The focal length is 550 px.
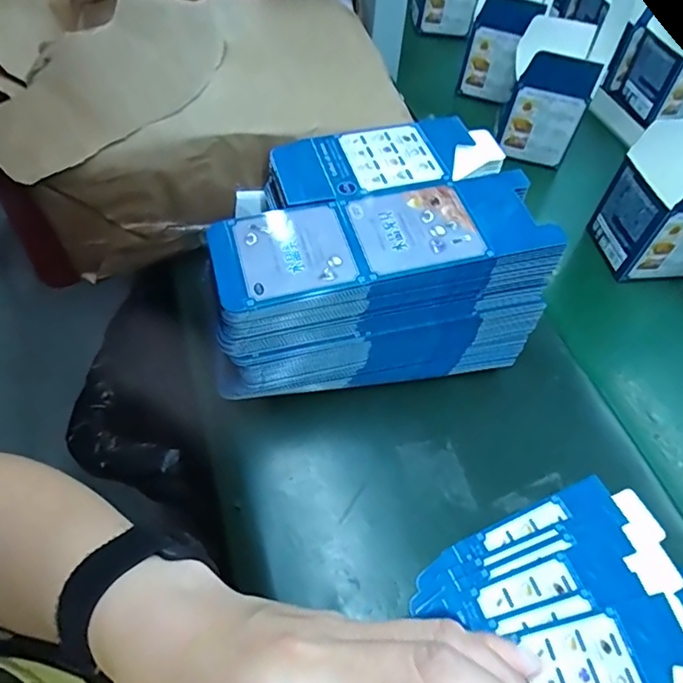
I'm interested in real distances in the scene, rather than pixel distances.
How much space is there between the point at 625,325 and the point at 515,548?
0.320 metres

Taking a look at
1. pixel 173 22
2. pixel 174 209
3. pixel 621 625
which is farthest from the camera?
pixel 173 22

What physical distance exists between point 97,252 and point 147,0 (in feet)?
0.820

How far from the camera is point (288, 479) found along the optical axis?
399mm

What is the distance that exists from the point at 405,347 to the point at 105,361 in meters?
0.432

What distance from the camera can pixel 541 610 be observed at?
1.128 feet

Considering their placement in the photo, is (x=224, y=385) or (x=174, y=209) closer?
(x=224, y=385)

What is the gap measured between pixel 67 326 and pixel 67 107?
3.351ft

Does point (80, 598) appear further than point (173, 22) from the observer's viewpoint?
No

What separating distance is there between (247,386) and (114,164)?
20.1cm

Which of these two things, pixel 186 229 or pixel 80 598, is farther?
pixel 186 229

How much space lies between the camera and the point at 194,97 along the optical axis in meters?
0.468

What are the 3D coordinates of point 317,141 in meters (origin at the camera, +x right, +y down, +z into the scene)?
(-0.019, -0.156, 0.429)

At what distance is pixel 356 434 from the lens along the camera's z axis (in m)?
0.419

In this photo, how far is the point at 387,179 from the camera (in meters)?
0.409

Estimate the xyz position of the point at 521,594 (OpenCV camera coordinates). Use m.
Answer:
(0.117, 0.165, 0.351)

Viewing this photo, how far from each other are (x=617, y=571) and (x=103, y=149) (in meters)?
0.473

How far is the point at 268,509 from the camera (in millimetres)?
387

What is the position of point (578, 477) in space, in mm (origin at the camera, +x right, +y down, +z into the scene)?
(180, 103, 408)

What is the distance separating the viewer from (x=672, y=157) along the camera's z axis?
482 millimetres

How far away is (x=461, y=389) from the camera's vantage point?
0.451 metres

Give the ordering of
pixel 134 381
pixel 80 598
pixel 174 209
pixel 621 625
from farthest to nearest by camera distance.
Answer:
pixel 134 381 → pixel 174 209 → pixel 621 625 → pixel 80 598

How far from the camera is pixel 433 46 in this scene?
803mm
